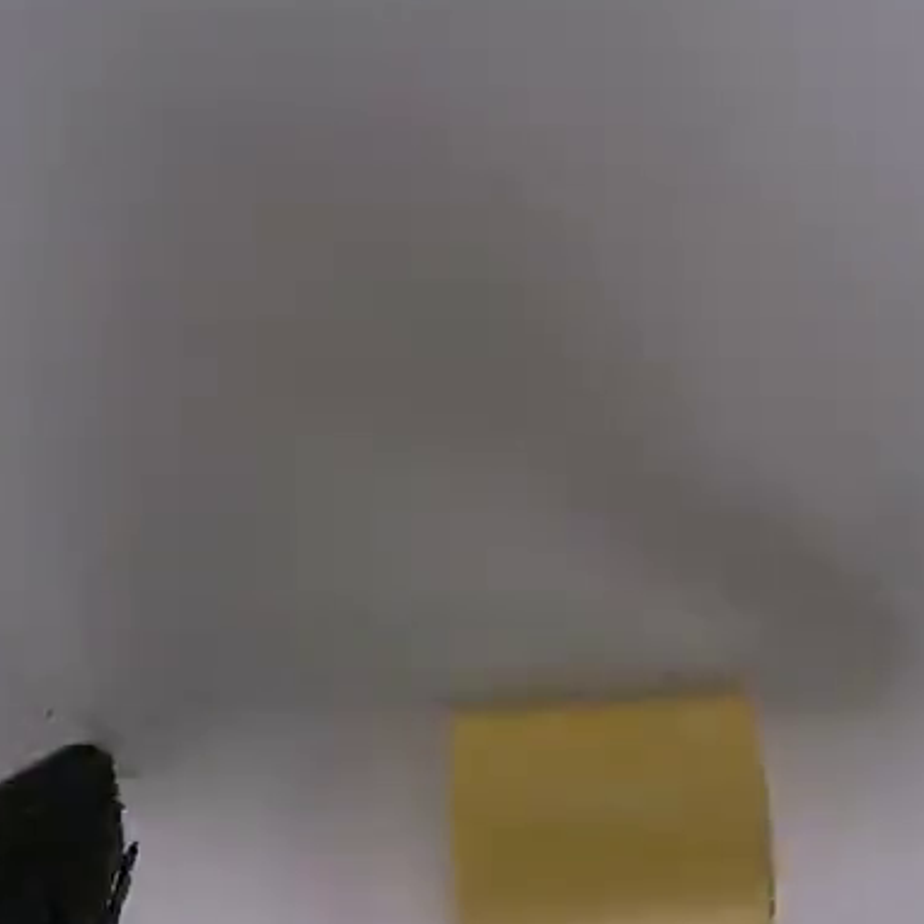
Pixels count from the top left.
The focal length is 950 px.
**How far is the yellow block from the end of the gripper fingers? (Unit: inches)**
0.2 inches

